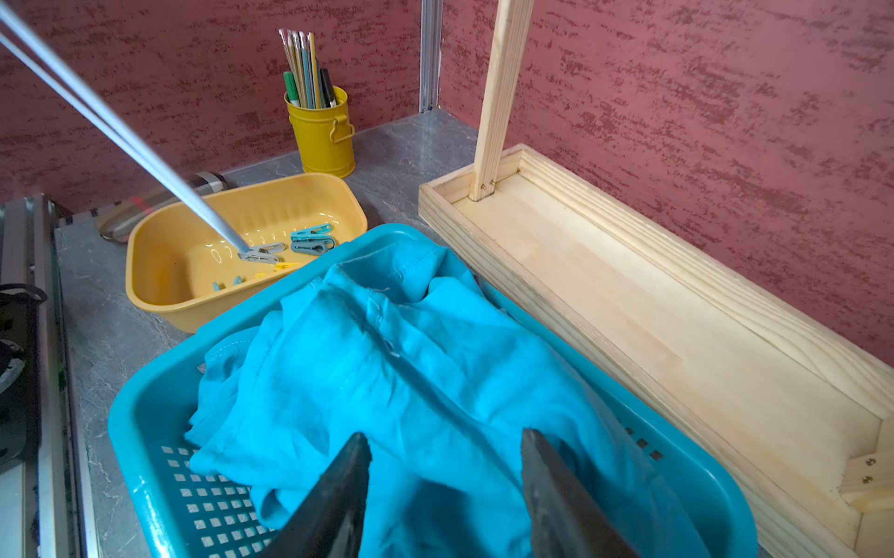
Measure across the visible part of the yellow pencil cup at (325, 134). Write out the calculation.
Real size ≈ 9.4 cm
Edges: (296, 141), (354, 129)
Size in the image = √((354 - 296)² + (141 - 129)²) = 59 px
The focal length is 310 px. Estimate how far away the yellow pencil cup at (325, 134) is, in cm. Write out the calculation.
Depth = focal length · real size / size in the image = 310 · 9.4 / 59 = 49.4 cm
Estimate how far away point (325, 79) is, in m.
0.50
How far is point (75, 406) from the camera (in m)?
0.30
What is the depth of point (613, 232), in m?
0.49
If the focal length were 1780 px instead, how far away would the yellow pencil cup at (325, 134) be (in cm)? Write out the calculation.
Depth = focal length · real size / size in the image = 1780 · 9.4 / 59 = 283.6 cm
